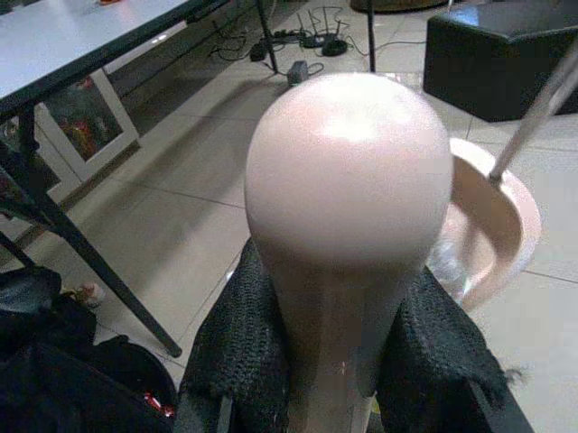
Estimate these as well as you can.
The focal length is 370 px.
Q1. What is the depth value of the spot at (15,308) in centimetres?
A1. 86.6 centimeters from the camera.

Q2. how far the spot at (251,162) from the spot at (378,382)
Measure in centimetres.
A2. Around 4.9 centimeters, point to point.

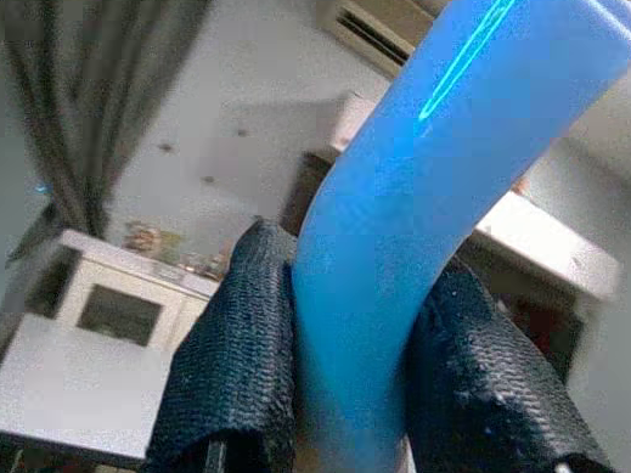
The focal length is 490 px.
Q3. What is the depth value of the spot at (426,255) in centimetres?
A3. 7.0 centimeters from the camera.

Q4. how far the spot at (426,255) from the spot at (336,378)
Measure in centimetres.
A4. Around 2.2 centimeters, point to point.

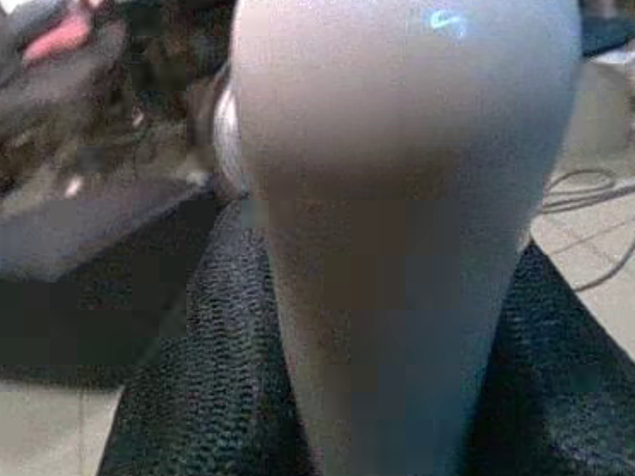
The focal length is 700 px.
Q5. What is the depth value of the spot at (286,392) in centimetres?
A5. 6.4 centimeters from the camera.

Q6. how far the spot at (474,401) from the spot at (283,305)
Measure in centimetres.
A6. Around 1.9 centimeters, point to point.

